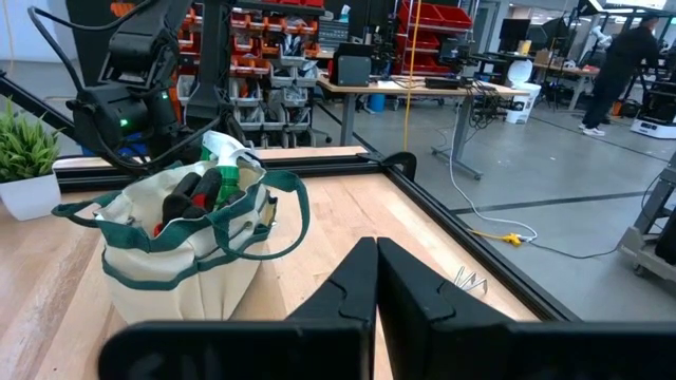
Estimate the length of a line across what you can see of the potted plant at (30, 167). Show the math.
Real size ≈ 14.7 cm
Opposite edges: (30, 121), (30, 219)
Apparent size = 219 − 121 = 98 px
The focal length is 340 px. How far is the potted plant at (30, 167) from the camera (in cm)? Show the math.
Distance from the camera = focal length × real size / apparent size = 340 × 14.7 / 98 = 51.0 cm
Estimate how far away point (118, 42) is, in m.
0.45
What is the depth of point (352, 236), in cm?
55.6
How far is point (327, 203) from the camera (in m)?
0.65
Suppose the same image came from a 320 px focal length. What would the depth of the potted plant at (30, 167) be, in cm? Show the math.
Distance from the camera = focal length × real size / apparent size = 320 × 14.7 / 98 = 48.0 cm
